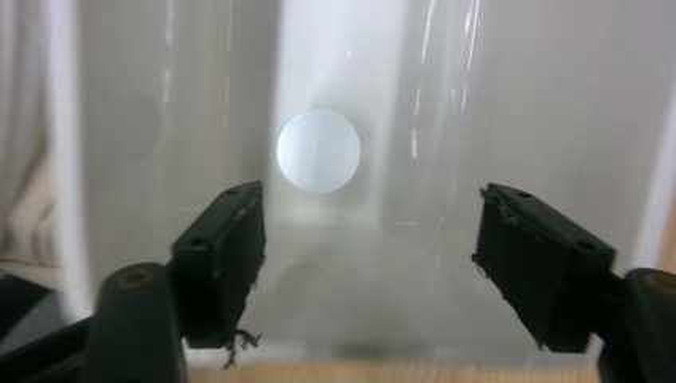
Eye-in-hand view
Does the round white cap fall at a range of less than 0.2 meters from the camera? Write 1 for yes and 0 for no. -> 1
Give a pixel on the white plastic box, and its distance along the optical axis in meters. -> 517,102, 0.215 meters
